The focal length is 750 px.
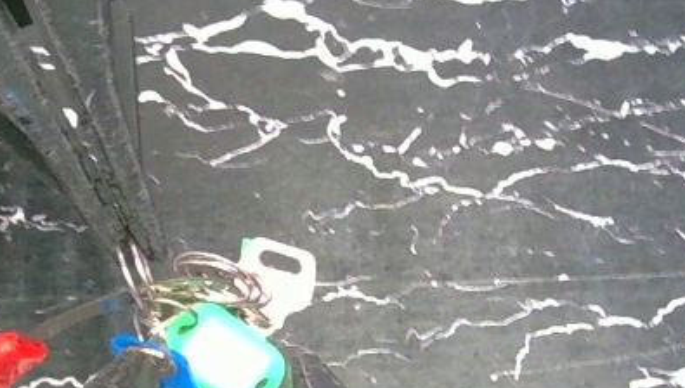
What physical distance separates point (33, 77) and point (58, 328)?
0.537ft

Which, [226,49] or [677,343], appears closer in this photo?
[677,343]

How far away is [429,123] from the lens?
0.376 metres

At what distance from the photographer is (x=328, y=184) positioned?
353 mm

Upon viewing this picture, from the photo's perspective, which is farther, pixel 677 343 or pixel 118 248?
pixel 677 343

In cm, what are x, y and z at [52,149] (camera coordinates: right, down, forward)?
(-6.1, -0.9, 15.4)

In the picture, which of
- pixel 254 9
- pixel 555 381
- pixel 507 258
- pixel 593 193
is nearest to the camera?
pixel 555 381

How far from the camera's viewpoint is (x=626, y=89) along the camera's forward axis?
1.322ft

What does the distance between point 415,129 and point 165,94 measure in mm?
121

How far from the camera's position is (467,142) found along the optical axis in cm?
37.4

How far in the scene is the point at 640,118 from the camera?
1.298ft

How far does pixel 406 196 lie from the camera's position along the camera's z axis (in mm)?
356

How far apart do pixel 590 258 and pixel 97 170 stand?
0.841ft

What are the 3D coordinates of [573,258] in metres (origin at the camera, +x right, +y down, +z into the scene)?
(0.103, 0.030, 0.353)

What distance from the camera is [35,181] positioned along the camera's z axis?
333 mm

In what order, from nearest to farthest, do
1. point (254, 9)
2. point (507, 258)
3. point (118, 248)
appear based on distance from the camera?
point (118, 248) → point (507, 258) → point (254, 9)

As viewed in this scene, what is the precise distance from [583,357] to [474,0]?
19.4cm

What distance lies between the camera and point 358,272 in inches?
13.15

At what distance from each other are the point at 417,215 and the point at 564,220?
69 mm

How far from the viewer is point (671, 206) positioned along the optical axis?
373 mm

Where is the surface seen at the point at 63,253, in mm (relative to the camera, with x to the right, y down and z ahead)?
(-123, 26, 318)

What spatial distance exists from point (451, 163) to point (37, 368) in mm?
209

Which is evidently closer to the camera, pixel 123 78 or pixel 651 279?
pixel 123 78
